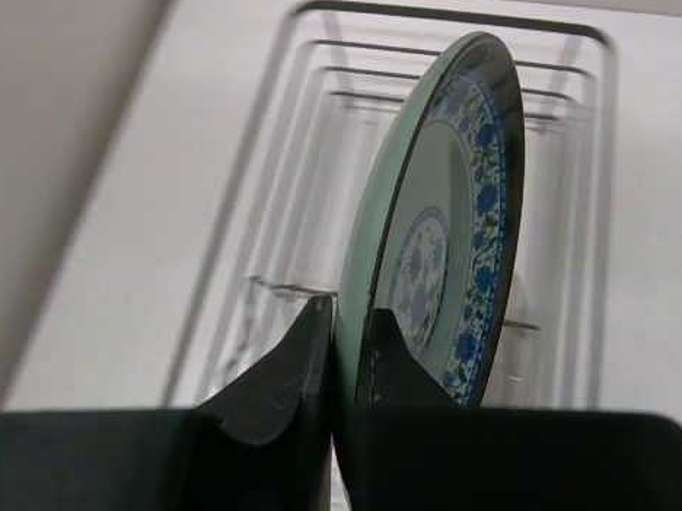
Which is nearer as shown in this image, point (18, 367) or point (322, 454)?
point (322, 454)

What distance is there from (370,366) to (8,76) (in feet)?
1.553

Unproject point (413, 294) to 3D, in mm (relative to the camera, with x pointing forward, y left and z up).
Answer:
(179, -23, -12)

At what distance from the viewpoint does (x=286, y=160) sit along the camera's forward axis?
530 mm

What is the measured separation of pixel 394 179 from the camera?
11.3 centimetres

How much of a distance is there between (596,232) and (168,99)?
422 mm

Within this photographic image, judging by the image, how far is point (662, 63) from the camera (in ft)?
1.701

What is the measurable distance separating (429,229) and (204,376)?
0.333 m

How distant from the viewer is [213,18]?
61.0cm

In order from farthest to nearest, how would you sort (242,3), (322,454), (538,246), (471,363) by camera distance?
(242,3) > (538,246) > (471,363) > (322,454)

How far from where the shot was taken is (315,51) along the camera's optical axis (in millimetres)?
572

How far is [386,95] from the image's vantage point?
0.541 metres

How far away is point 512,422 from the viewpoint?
34mm

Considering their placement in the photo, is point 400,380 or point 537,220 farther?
point 537,220

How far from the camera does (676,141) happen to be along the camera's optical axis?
1.598ft

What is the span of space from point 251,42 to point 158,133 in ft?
0.439

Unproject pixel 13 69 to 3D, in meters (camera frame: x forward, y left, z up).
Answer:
(0.463, 0.257, 0.147)

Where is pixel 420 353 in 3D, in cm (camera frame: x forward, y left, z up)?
(19.5, -2.7, -3.3)

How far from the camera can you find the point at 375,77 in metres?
0.551

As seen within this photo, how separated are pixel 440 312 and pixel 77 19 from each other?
0.474 meters

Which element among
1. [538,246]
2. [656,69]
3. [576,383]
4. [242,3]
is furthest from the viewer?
[242,3]

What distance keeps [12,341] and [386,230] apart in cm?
49.2

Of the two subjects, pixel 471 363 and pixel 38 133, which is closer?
pixel 471 363
